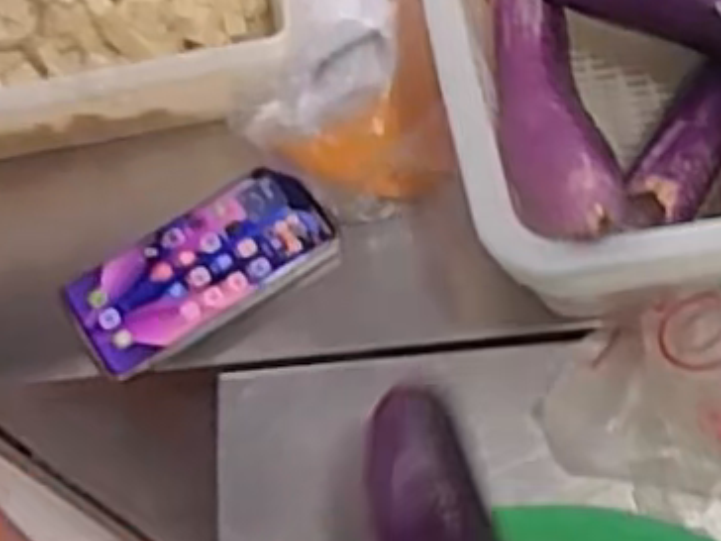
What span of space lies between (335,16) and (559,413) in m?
0.26

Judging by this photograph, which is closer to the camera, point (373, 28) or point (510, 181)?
point (510, 181)

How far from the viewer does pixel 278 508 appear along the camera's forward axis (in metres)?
0.70

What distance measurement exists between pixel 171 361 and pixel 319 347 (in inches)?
3.50

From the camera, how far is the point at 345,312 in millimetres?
750

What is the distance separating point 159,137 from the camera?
839 millimetres

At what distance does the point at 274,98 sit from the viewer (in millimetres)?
723

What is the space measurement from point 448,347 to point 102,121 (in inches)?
10.68

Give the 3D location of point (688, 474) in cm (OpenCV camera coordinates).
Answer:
(17.5, 10.9, 63.4)

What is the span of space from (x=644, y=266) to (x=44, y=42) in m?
0.44

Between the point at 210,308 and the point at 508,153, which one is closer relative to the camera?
the point at 508,153

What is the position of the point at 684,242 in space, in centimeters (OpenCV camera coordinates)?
(15.9, -1.3, 58.0)

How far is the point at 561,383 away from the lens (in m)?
0.69

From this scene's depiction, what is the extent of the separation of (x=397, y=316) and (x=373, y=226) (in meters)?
0.06

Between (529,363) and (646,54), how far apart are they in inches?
8.46

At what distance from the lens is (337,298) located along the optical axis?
755mm

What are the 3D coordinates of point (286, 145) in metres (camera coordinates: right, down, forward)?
(-0.044, -0.075, 0.731)

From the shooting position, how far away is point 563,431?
67.6cm

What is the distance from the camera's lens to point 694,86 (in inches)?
27.84

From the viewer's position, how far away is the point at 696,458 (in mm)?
625
